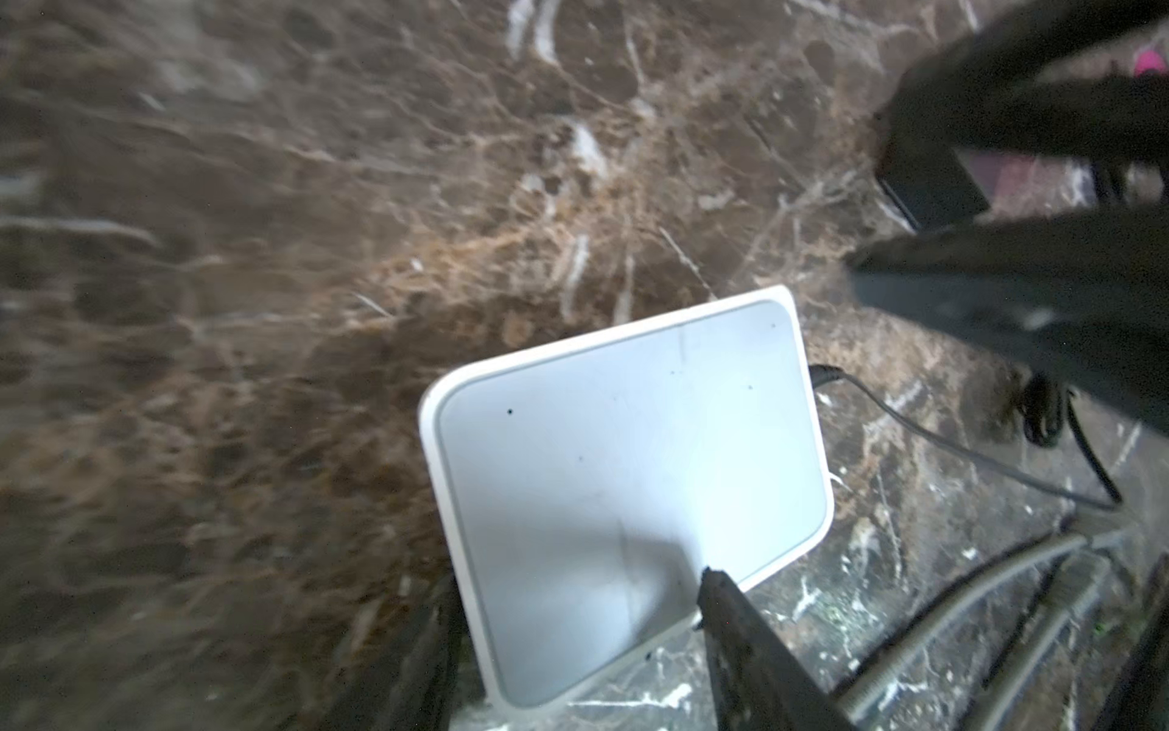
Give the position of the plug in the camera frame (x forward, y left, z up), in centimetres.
(15.2, -9.2, -0.4)

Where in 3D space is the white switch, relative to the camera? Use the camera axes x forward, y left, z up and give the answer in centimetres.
(9.2, -1.1, -2.5)

